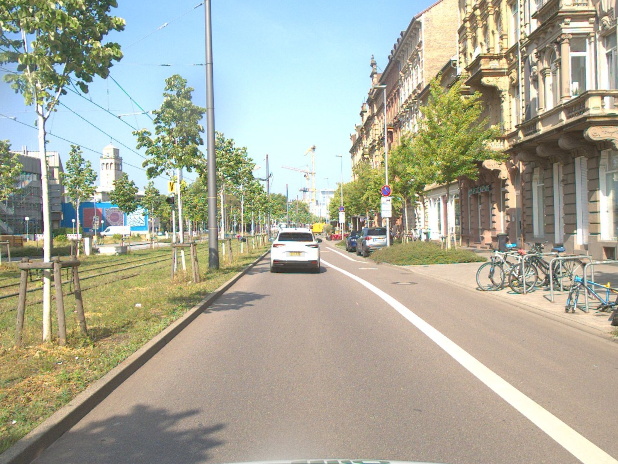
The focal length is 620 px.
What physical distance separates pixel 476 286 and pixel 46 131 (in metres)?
11.5

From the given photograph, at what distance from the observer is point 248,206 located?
4672 cm

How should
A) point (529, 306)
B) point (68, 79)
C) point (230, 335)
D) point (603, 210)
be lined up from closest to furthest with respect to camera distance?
point (68, 79) → point (230, 335) → point (529, 306) → point (603, 210)

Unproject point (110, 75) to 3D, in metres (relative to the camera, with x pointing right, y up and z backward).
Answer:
(-2.50, 1.88, -7.83)

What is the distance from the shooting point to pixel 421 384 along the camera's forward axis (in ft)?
20.8

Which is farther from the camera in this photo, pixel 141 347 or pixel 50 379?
pixel 141 347

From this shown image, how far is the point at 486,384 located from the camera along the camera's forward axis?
6.29 metres

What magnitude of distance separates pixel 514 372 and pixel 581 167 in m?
20.5

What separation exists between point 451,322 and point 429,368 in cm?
345

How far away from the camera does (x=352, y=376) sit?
6.67 meters

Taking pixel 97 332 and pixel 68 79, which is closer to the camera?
pixel 68 79

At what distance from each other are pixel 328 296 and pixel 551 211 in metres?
16.7

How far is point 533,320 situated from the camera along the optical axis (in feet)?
34.4

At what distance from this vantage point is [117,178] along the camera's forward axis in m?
47.5

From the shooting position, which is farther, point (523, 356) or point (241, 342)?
point (241, 342)

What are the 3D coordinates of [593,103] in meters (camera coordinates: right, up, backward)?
(9.52, 4.10, -20.90)

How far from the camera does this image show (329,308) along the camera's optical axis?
1220 cm

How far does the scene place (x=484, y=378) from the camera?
6.47 m

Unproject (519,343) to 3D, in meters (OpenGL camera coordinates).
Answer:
(2.85, -1.44, -8.46)

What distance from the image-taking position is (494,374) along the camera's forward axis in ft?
22.0

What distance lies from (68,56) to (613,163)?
20.8 metres

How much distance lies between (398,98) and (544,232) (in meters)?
41.1

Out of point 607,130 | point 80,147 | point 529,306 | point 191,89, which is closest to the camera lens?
point 529,306
